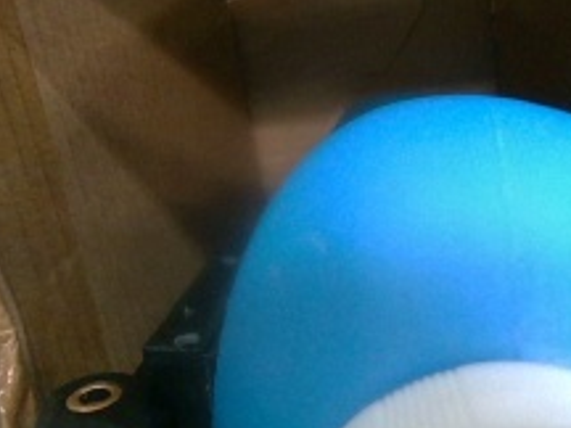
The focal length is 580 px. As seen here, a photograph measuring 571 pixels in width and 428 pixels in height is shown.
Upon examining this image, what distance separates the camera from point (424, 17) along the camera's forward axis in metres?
0.222

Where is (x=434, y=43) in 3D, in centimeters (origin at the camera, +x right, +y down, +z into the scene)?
(5.9, -6.7, 22.3)

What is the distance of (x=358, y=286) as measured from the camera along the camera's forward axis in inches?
2.59

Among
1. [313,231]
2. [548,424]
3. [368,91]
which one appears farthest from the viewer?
[368,91]

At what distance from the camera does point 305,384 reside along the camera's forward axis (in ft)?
0.220

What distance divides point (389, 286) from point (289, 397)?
0.018 metres

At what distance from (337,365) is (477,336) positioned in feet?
0.054

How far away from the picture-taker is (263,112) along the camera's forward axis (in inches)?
9.39

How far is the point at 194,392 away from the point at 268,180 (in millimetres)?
167

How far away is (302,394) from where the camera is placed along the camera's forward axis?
6.7 centimetres

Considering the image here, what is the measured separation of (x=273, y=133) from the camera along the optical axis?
0.239 meters

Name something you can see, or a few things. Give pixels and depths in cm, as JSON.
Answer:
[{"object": "blue bottle", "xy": [466, 289], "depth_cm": 6.2}]

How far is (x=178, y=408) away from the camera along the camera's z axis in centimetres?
8.0

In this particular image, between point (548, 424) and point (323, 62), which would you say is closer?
point (548, 424)

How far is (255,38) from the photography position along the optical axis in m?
0.234

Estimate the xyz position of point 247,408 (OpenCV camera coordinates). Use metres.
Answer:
(-0.005, 0.024, 0.071)

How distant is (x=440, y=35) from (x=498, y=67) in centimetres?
2.6
